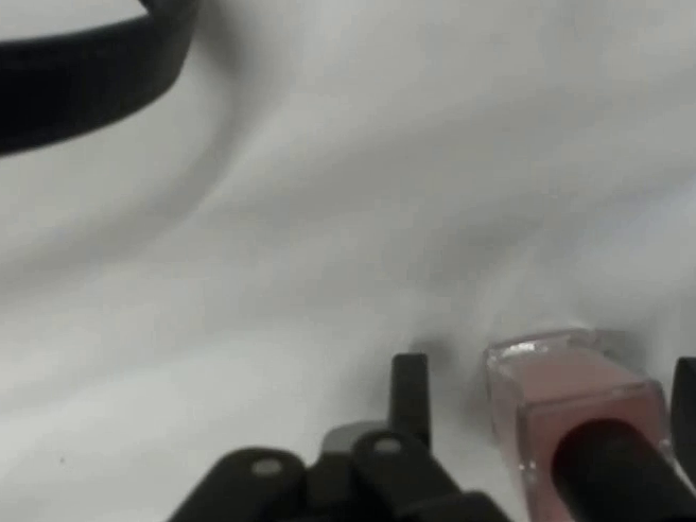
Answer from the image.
Is the tall black cap at pixel (631,501) located more distant from the camera compared to pixel (603,275)?
no
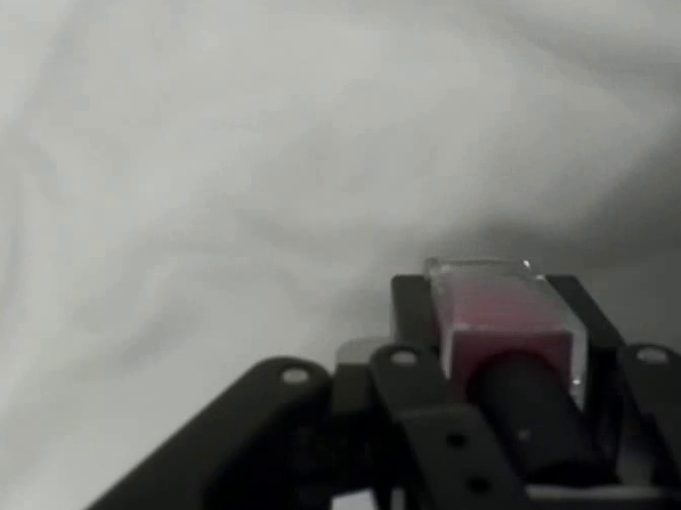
Is pixel (604,502) located more distant from the camera compared to the rumpled white tablecloth at pixel (157,106)?
no
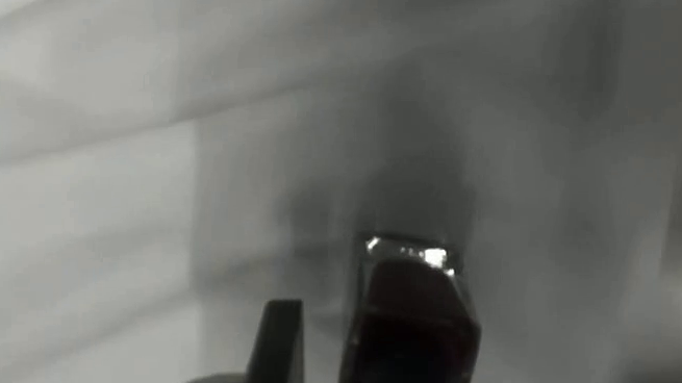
Is pixel (70,216) located more distant from the camera compared to the dark red nail-polish bottle at pixel (420,328)?
yes
